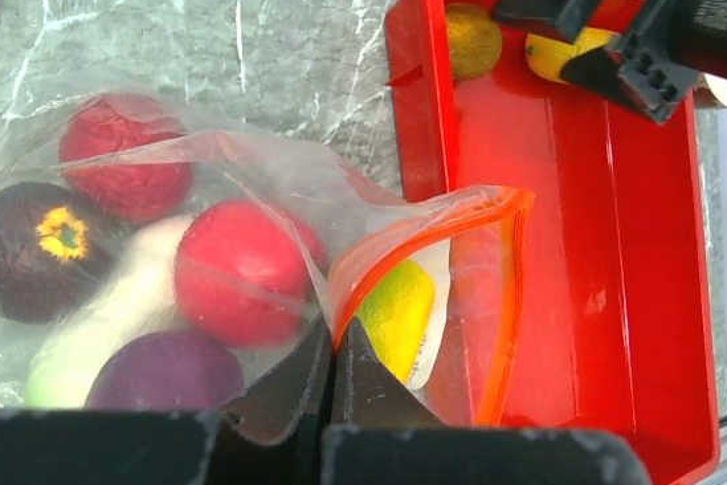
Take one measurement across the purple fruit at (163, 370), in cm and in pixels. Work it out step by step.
Physical span ≈ 5.9 cm
Edge pixels: (101, 370), (240, 370)
Apparent span = 240 − 101 = 139 px
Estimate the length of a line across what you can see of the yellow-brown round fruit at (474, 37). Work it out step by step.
Physical span ≈ 5.1 cm
Edge pixels: (470, 4), (479, 75)
Apparent span = √((479 − 470)² + (75 − 4)²) = 72 px
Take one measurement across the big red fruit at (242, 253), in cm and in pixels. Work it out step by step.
Physical span ≈ 7.1 cm
Edge pixels: (242, 200), (242, 347)
Apparent span = 347 − 200 = 147 px
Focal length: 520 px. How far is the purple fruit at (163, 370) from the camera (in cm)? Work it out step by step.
Depth = focal length × physical span ÷ apparent span = 520 × 5.9 ÷ 139 = 22.1 cm
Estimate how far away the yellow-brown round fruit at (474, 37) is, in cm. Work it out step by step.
Depth = focal length × physical span ÷ apparent span = 520 × 5.1 ÷ 72 = 36.8 cm
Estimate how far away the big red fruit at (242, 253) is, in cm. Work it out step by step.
Depth = focal length × physical span ÷ apparent span = 520 × 7.1 ÷ 147 = 25.1 cm
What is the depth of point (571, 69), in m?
0.385
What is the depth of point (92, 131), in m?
0.252
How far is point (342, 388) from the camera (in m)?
0.092
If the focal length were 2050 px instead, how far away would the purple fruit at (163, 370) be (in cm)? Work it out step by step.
Depth = focal length × physical span ÷ apparent span = 2050 × 5.9 ÷ 139 = 87.0 cm
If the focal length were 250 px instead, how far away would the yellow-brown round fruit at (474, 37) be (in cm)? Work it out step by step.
Depth = focal length × physical span ÷ apparent span = 250 × 5.1 ÷ 72 = 17.7 cm
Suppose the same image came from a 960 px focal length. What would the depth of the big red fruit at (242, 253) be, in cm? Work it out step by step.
Depth = focal length × physical span ÷ apparent span = 960 × 7.1 ÷ 147 = 46.4 cm
